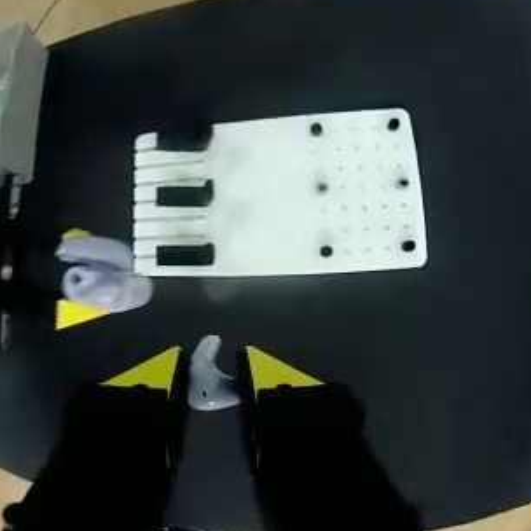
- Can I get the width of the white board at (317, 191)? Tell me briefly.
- Just about 156 mm.
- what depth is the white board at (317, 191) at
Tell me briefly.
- Around 349 mm.
